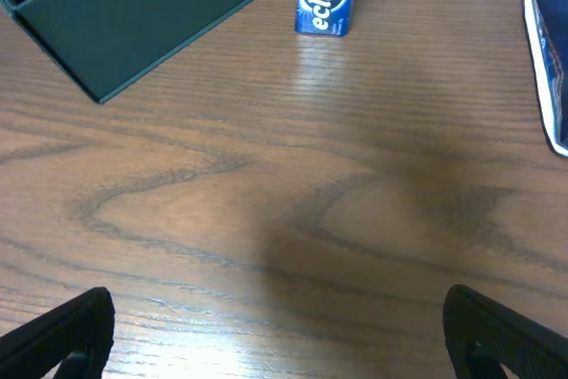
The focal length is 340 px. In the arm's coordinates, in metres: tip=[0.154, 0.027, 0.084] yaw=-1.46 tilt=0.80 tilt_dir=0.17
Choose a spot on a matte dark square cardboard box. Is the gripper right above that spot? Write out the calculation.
Matte dark square cardboard box: at (106, 38)
Going straight down, the gripper lands at: (284, 316)
Offset right in the picture ≈ -0.109 m
Offset up in the picture ≈ 0.159 m
Picture right, in the arm's axes = (cos(yaw), sin(yaw)) = (cos(-1.46), sin(-1.46)) = (0.111, -0.994)
Picture up, in the arm's axes = (-sin(yaw), cos(yaw)) = (0.994, 0.111)
Move = offset right × picture right + offset up × picture up = -0.109 × (0.111, -0.994) + 0.159 × (0.994, 0.111) = (0.146, 0.126) m
New position = tip + move = (0.154, 0.027) + (0.146, 0.126) = (0.300, 0.153) m
Distance to move = √(0.146² + 0.126²) = 0.193 m
Lined up (within 0.02 m)? 0.193 ≥ 0.02, so no
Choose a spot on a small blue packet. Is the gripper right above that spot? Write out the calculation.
Small blue packet: at (320, 24)
Going straight down, the gripper lands at: (284, 316)
Offset right in the picture ≈ 0.025 m
Offset up in the picture ≈ 0.190 m
Picture right, in the arm's axes = (cos(yaw), sin(yaw)) = (cos(-1.46), sin(-1.46)) = (0.111, -0.994)
Picture up, in the arm's axes = (-sin(yaw), cos(yaw)) = (0.994, 0.111)
Move = offset right × picture right + offset up × picture up = 0.025 × (0.111, -0.994) + 0.190 × (0.994, 0.111) = (0.192, -0.004) m
New position = tip + move = (0.154, 0.027) + (0.192, -0.004) = (0.346, 0.023) m
Distance to move = √(0.192² + (-0.004)²) = 0.192 m
Lined up (within 0.02 m)? 0.192 ≥ 0.02, so no
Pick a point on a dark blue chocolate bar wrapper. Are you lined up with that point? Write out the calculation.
Dark blue chocolate bar wrapper: at (567, 41)
Going straight down, the gripper lands at: (284, 316)
Offset right in the picture ≈ 0.178 m
Offset up in the picture ≈ 0.162 m
Picture right, in the arm's axes = (cos(yaw), sin(yaw)) = (cos(-1.46), sin(-1.46)) = (0.111, -0.994)
Picture up, in the arm's axes = (-sin(yaw), cos(yaw)) = (0.994, 0.111)
Move = offset right × picture right + offset up × picture up = 0.178 × (0.111, -0.994) + 0.162 × (0.994, 0.111) = (0.181, -0.159) m
New position = tip + move = (0.154, 0.027) + (0.181, -0.159) = (0.335, -0.132) m
Distance to move = √(0.181² + (-0.159)²) = 0.241 m
Lined up (within 0.02 m)? 0.241 ≥ 0.02, so no
